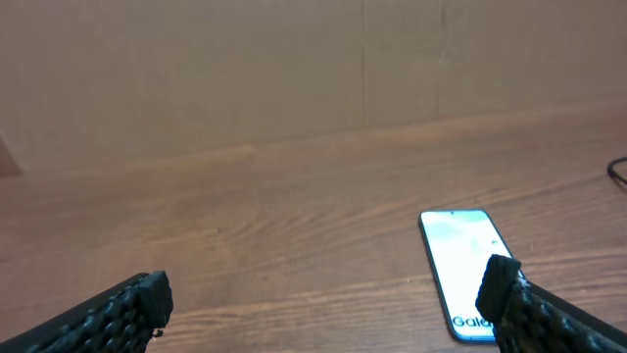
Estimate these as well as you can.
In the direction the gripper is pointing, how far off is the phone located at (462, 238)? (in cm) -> around 20.1cm
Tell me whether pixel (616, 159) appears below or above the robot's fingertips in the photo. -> above
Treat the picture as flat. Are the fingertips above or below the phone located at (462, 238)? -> below
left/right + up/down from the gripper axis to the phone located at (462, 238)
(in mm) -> 157mm right, 133mm down
